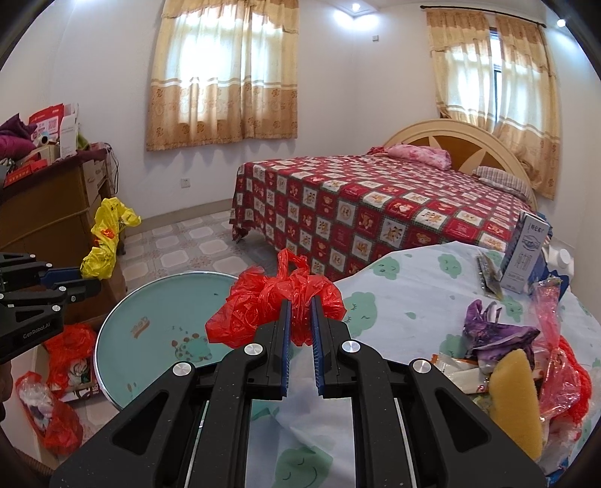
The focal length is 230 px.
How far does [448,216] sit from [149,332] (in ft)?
2.402

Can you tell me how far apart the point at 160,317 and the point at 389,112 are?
300.7cm

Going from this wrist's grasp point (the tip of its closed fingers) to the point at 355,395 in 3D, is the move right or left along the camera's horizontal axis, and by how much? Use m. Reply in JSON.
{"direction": "right", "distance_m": 0.017}

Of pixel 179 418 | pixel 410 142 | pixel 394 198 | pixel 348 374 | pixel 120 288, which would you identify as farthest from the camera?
pixel 410 142

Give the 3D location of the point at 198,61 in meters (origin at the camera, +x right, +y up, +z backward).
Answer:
(-0.844, 1.583, -1.372)

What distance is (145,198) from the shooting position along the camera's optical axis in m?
1.689

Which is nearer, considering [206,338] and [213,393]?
[213,393]

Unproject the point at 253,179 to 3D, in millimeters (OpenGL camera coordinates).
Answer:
(-248, 375, -1258)

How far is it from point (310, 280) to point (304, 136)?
2643 millimetres

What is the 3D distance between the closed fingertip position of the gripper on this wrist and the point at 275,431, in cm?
12.1

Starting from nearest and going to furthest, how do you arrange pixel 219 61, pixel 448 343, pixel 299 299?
1. pixel 299 299
2. pixel 448 343
3. pixel 219 61

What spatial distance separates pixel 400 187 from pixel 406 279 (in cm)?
60.9

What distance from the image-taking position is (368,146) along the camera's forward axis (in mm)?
2742

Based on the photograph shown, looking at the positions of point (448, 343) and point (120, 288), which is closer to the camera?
point (448, 343)

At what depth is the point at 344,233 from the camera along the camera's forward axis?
2.678 feet

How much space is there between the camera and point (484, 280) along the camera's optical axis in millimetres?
280

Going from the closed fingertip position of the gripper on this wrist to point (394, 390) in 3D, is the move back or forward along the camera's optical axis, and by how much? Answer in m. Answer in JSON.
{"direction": "back", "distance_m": 0.070}

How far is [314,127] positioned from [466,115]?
1.769 meters

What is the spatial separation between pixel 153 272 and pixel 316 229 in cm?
106.8

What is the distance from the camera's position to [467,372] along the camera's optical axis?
0.120 meters

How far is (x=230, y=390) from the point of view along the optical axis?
53 millimetres

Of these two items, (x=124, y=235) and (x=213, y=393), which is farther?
(x=124, y=235)

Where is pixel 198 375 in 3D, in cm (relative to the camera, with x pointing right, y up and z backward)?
(-3.2, -4.2, -6.2)

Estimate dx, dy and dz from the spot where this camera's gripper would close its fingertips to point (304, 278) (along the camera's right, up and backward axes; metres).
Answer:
(0.003, 0.017, -0.010)

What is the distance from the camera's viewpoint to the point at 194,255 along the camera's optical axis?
147.4cm

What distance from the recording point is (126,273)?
1.221m

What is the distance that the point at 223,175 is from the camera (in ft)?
6.847
